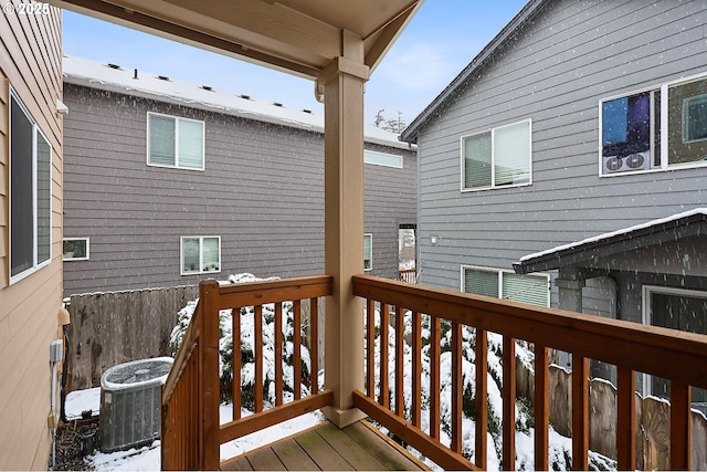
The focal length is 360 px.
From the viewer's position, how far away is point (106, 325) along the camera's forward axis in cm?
479

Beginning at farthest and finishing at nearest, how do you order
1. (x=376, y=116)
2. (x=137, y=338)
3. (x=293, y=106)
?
(x=293, y=106) > (x=376, y=116) > (x=137, y=338)

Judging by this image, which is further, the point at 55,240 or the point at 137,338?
the point at 137,338

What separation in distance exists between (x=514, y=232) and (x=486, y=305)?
305cm

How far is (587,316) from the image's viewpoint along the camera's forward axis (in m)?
1.14

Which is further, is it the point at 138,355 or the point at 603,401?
the point at 138,355

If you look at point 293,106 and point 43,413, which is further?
point 293,106

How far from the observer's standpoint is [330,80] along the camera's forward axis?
7.30ft

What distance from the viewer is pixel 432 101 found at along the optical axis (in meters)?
5.21

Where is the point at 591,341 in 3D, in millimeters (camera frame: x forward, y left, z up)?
(1121, -739, -326)

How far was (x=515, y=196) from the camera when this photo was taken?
13.7ft

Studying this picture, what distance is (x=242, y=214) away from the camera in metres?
6.79

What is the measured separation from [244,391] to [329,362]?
2.15 metres

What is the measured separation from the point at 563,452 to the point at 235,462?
2155 millimetres

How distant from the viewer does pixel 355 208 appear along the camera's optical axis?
2.23 m

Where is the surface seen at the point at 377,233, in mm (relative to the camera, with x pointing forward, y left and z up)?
(8000, -526, 49)

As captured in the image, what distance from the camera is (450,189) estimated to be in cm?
500

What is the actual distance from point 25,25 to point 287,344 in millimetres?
3431

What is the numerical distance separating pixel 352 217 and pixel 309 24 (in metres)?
1.12

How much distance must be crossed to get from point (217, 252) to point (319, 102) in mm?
4693

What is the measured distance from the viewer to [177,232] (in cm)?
611

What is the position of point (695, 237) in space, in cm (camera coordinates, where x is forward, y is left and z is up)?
(263, -249, -1)

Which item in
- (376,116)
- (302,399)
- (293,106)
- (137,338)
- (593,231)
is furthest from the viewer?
(293,106)
